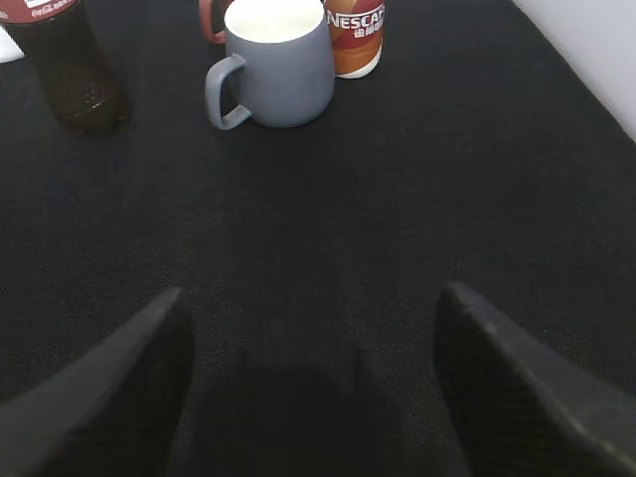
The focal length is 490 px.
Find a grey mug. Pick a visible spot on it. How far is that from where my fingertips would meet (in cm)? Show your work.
Where the fingertips would meet: at (315, 322), depth ≈ 12.1 cm
Grey mug: at (273, 65), depth ≈ 29.2 cm
Ahead = object depth − fingertip depth = 29.2 − 12.1 = 17.1 cm
Right of the fingertips ≈ -2.7 cm
Down from the fingertips ≈ -11.8 cm
Total distance = √(ahead² + right² + down²) = √(17.1² + (-2.7)² + (-11.8)²) = 21.0 cm
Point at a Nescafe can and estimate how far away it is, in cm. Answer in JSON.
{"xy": [356, 35], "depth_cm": 33.3}
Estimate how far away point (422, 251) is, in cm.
26.6
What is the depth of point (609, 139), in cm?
30.5
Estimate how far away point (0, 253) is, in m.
0.282
